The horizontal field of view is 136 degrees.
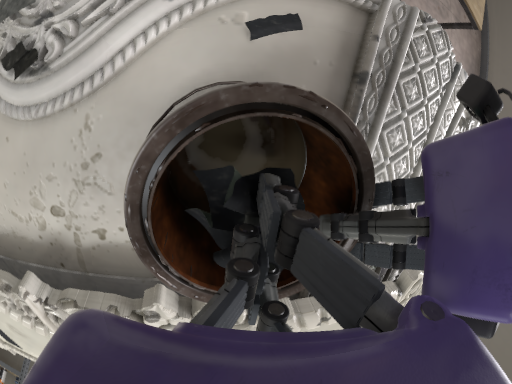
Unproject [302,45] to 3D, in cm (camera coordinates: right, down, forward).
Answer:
(6.4, -20.2, 24.5)

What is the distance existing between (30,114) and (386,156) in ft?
1.952

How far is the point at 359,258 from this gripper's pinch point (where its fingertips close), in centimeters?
11.0

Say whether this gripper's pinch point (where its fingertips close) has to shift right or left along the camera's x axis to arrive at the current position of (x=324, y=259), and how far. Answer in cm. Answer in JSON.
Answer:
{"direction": "right", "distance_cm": 2.0}

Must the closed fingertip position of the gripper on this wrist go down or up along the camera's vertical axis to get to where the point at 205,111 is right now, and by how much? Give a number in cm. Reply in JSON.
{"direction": "up", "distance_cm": 7.2}

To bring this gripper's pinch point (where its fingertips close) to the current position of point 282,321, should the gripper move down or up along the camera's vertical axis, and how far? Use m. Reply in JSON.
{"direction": "down", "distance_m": 0.037}

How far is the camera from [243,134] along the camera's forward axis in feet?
0.825

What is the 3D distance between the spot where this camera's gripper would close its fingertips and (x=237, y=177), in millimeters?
41

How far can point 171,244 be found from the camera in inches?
8.01

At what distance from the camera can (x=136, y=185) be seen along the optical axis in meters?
0.122

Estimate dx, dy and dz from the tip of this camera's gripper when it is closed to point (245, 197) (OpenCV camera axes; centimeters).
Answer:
(-0.8, -2.4, -1.0)

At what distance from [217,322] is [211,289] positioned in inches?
5.28

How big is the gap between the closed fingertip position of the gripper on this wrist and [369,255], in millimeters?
109

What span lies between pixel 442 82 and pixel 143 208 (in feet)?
1.721

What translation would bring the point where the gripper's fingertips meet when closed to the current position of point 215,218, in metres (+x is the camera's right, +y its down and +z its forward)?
(-0.031, -0.008, 0.011)

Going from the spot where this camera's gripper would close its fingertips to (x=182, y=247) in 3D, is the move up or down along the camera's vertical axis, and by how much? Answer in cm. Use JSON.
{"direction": "down", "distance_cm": 3.3}

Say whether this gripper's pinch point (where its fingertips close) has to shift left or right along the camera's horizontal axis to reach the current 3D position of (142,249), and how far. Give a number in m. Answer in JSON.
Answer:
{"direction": "left", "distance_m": 0.088}

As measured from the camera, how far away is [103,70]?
197mm

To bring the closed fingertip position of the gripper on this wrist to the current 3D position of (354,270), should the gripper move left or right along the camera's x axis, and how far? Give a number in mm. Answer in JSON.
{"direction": "right", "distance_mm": 26}

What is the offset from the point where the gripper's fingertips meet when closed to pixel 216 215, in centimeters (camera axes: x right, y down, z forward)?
(-3.1, -1.0, 1.3)
